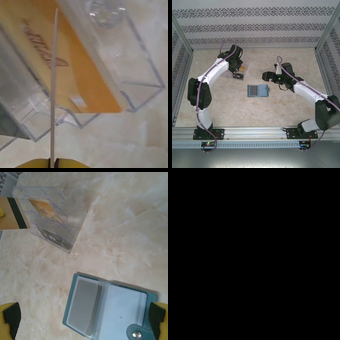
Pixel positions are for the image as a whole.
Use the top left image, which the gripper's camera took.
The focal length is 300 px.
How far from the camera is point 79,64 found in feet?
0.51

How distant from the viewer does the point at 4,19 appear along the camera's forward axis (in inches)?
6.34

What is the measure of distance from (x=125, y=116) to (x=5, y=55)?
14.8 cm

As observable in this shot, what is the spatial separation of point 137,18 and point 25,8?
0.15 metres

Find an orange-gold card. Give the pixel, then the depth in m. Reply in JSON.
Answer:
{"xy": [28, 29], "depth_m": 0.157}

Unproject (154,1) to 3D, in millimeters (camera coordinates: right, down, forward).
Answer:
(64, -75, 278)

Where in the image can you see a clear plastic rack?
(131, 59)

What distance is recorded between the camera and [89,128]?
0.27m

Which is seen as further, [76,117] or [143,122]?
[143,122]

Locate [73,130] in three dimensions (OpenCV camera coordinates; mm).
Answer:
(-10, 40, 264)

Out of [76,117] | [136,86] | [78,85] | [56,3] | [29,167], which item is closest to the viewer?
[29,167]

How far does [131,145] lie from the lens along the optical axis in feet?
0.98

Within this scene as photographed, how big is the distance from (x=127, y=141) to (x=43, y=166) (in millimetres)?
219

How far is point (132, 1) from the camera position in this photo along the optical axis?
0.27 metres

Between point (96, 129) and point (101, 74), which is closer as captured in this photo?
point (101, 74)

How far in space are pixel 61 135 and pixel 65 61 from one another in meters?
0.12

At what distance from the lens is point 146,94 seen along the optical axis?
296mm

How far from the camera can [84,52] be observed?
147mm

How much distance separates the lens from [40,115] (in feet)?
0.79
